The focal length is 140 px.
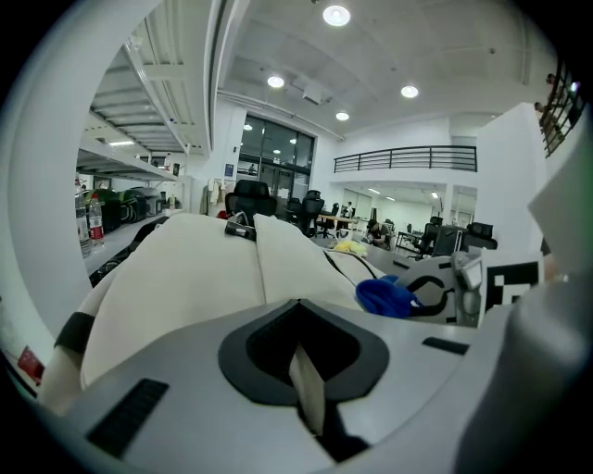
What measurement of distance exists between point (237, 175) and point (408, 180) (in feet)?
20.425

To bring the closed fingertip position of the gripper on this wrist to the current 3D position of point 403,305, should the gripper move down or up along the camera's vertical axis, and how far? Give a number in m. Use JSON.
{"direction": "down", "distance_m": 0.036}

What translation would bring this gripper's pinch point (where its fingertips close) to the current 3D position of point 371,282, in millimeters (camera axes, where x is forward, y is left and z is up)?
(56, -90, -15)

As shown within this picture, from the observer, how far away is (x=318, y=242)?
2.645 ft

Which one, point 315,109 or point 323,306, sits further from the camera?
point 315,109

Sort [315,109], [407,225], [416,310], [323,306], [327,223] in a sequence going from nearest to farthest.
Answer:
[323,306]
[416,310]
[327,223]
[315,109]
[407,225]

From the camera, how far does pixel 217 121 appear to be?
12.651 feet

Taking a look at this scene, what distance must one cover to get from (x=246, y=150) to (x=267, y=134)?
1177 mm

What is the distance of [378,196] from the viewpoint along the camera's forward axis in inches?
278.14

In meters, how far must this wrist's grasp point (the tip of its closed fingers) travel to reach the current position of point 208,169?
5.639

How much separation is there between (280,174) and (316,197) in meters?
4.162

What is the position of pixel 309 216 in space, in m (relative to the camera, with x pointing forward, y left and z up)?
(2.379, -0.226, 0.269)

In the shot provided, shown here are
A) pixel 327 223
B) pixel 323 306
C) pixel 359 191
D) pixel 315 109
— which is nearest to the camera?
pixel 323 306

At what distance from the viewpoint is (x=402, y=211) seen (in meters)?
5.974

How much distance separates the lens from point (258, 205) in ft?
4.420

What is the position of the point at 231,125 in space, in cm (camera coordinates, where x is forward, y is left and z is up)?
(413.6, 242.3, 393.7)

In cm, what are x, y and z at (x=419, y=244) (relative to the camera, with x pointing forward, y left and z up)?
(269.3, -291.9, -31.6)

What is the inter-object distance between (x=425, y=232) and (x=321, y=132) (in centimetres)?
611.9

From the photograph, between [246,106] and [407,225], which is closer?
[246,106]

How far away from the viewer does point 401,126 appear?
3.824 metres

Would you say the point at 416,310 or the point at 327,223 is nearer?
the point at 416,310

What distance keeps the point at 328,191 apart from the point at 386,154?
316.1cm

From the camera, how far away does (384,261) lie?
0.601 metres

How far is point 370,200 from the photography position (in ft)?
24.683

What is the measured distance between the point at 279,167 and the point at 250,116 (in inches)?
98.09

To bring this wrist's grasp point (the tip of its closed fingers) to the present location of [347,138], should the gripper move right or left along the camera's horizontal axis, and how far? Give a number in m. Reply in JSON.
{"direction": "right", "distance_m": 2.537}

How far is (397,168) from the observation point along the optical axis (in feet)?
13.691
